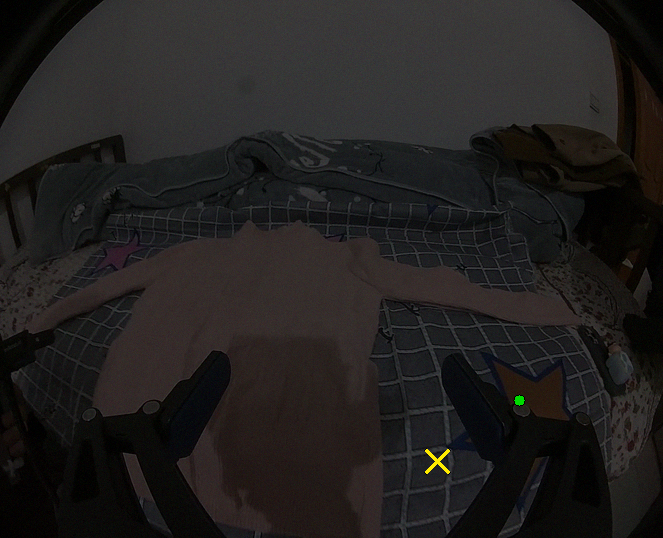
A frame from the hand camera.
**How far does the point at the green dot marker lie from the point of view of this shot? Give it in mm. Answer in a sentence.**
The point at the green dot marker appears at a camera distance of 193mm.

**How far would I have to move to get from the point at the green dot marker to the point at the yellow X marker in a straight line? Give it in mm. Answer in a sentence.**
Taking depth into account, the point at the green dot marker and the point at the yellow X marker are 108mm apart.

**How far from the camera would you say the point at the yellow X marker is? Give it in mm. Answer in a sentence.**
Along the camera's viewing axis, the point at the yellow X marker is 169mm out.

